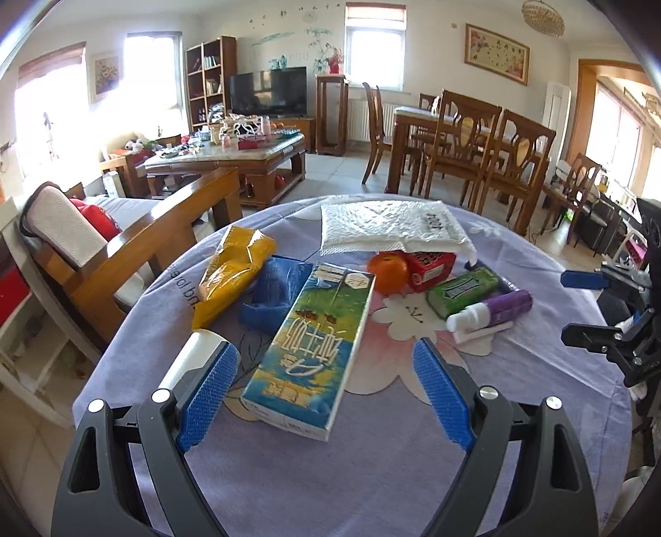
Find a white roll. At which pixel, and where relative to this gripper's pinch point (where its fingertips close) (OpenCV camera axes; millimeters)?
(190, 359), offset (-81, 16, 4)

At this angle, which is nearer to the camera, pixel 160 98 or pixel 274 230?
pixel 274 230

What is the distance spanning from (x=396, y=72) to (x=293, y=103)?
1.525 metres

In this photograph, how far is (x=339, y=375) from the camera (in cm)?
12.4

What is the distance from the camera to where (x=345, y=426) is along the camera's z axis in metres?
0.141

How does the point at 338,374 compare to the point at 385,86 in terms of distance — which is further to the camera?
the point at 385,86

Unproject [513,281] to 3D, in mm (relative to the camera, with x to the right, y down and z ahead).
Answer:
(226, 6, 243)

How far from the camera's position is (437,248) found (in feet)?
0.701

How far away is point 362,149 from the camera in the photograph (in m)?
3.259

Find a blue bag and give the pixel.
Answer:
(277, 293)

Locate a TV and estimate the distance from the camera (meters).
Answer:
(269, 93), 2.913 meters

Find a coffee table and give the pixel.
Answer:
[231, 161]

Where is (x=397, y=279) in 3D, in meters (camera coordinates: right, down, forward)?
(0.062, 0.003, 0.211)

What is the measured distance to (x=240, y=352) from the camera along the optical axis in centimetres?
18.0

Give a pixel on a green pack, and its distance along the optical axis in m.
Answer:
(463, 291), 0.206 m

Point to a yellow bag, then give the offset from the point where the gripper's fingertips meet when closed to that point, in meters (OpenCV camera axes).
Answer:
(231, 277), offset (-0.075, -0.034, 0.068)

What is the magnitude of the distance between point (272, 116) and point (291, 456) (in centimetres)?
394.4

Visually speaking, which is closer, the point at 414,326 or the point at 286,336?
the point at 286,336

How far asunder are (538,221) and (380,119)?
2.102m

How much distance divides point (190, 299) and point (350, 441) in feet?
0.587

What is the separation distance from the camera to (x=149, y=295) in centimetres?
21.0

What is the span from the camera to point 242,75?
2785 mm

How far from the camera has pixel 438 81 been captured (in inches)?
96.44
